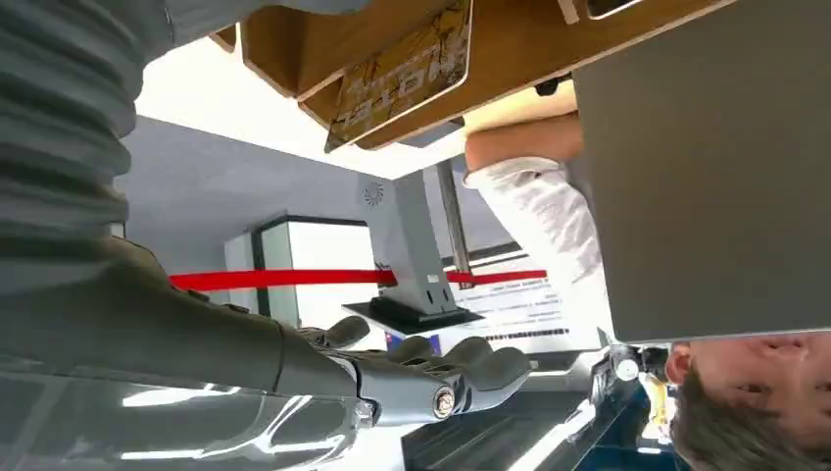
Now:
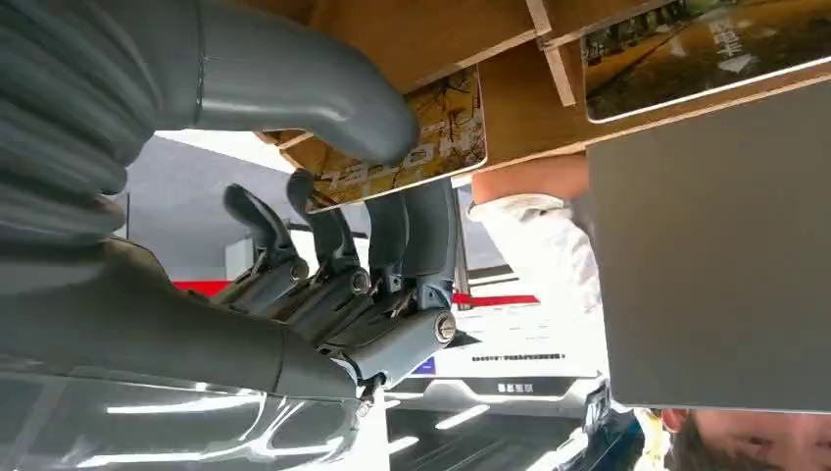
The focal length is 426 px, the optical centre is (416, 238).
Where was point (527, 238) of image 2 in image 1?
[523, 201]
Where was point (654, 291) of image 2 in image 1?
[650, 231]
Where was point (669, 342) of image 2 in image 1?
[668, 278]
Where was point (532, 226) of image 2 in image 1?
[528, 188]
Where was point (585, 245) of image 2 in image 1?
[581, 206]
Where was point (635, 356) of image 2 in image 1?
[635, 294]
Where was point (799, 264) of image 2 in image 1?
[792, 190]
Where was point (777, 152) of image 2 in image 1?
[768, 83]
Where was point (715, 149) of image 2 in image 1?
[706, 86]
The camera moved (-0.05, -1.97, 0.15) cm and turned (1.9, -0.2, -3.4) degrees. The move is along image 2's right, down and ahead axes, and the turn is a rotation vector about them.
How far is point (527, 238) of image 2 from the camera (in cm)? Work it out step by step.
Same point in image 1: (523, 201)
Lens distortion: small
Corrected for the turn = (523, 201) rotated by (-1.9, 0.2, 3.4) degrees = (526, 222)
Disparity in y = 222 - 238 = -16 px
Pixels from centre = 222 - 238 = -16 px
Depth = (focal length * move down - pixels from centre * move ahead) / disparity = (426 * (-1.97) - (-16) * 0.15) / (-16) = (-839.22 - (-2.4)) / (-16) = -836.82 / (-16) = 52.3 cm
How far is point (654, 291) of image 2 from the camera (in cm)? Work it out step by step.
Same point in image 1: (650, 231)
Lens distortion: small
Corrected for the turn = (650, 231) rotated by (-1.9, 0.2, 3.4) degrees = (652, 259)
Disparity in y = 259 - 291 = -32 px
Pixels from centre = 259 - 238 = 21 px
Depth = (focal length * move down - pixels from centre * move ahead) / disparity = (426 * (-1.97) - 21 * 0.15) / (-32) = (-839.22 - 3.15) / (-32) = -842.37 / (-32) = 26.3 cm
